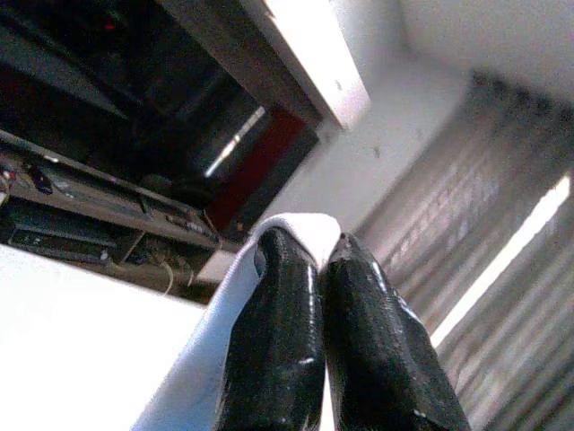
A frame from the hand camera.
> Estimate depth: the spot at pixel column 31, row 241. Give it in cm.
I'd estimate 102.3 centimeters.
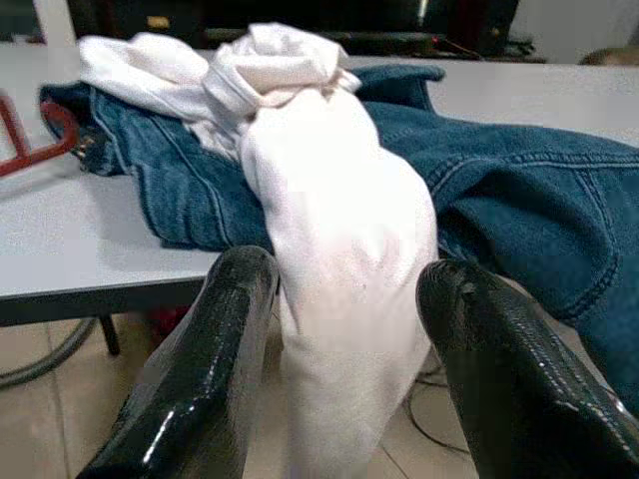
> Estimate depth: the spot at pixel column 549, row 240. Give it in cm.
I'd estimate 18.4 centimeters.
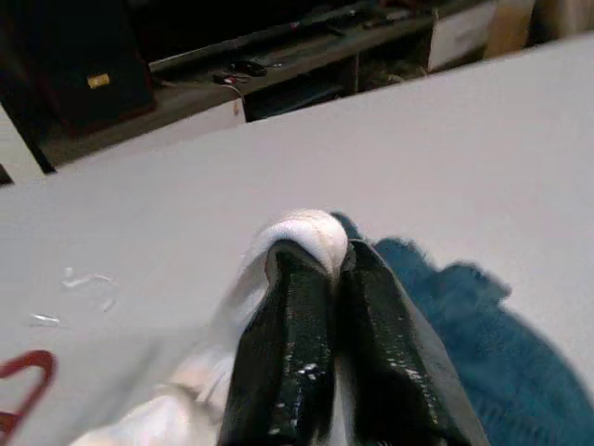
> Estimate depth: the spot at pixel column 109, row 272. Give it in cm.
I'd estimate 36.6 centimeters.
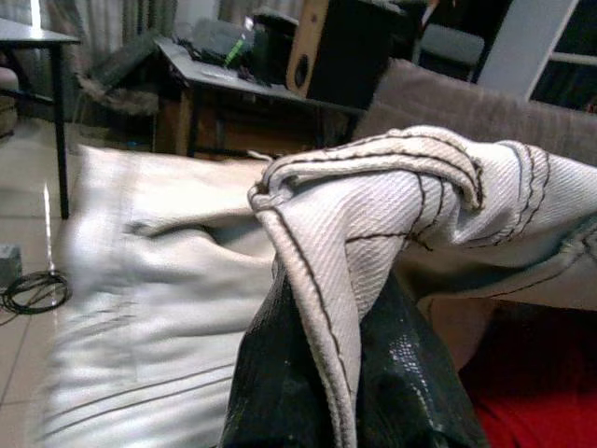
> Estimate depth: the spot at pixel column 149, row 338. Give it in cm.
I'd estimate 16.6 centimeters.
